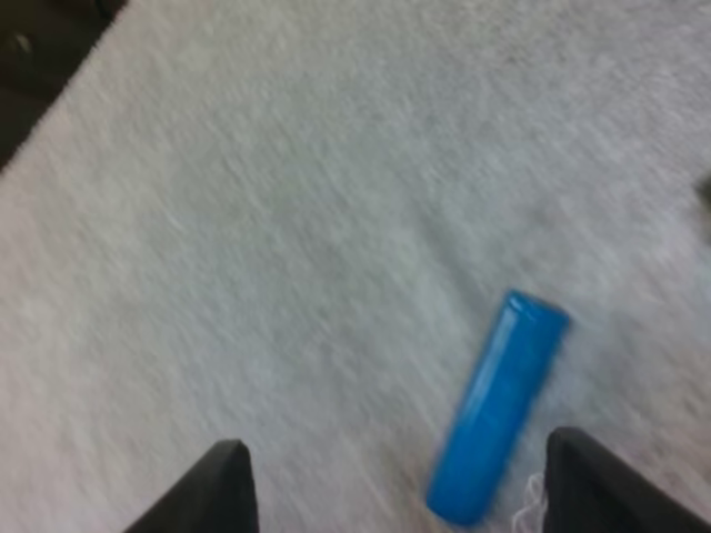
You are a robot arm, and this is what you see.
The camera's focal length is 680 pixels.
Identify the one closer to the camera: point (43, 431) or the mat at pixel (279, 222).
1) point (43, 431)
2) the mat at pixel (279, 222)

2

What is the depth value of point (664, 490)?
1) 2.8 inches
2) 4.4 inches
3) 6.7 inches

3

Are the camera and point (70, 413) separated by more than 7 inches?
1) No
2) Yes

2

